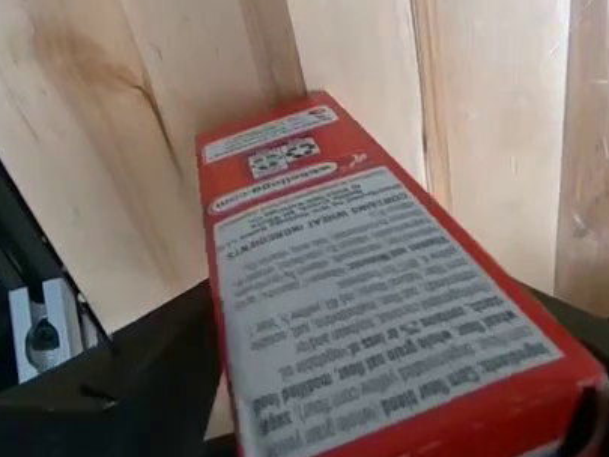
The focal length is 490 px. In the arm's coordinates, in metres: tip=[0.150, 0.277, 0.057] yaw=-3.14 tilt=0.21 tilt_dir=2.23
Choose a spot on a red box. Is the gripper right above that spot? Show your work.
Red box: pixel (412, 375)
Going straight down, the gripper lands at: (321, 165)
Gap right in the picture ~ -0.004 m
Gap up in the picture ~ 0.022 m (measured in the arm's xy plane; from this camera angle, the point appears below the landing spot)
Picture right, in the arm's axes = (cos(yaw), sin(yaw)) = (cos(-3.14), sin(-3.14)) = (-1.000, -0.002)
Picture up, in the arm's axes = (-sin(yaw), cos(yaw)) = (0.002, -1.000)
Move = gap right * picture right + gap up * picture up = -0.004 * (-1.000, -0.002) + 0.022 * (0.002, -1.000) = (0.004, -0.022) m
Goal = tip + move = (0.150, 0.277) + (0.004, -0.022) = (0.154, 0.255) m
Length of the move = sqrt(0.004**2 + (-0.022)**2) = 0.022 m
Lined up (within 0.02 m)? 0.022 >= 0.02, so no
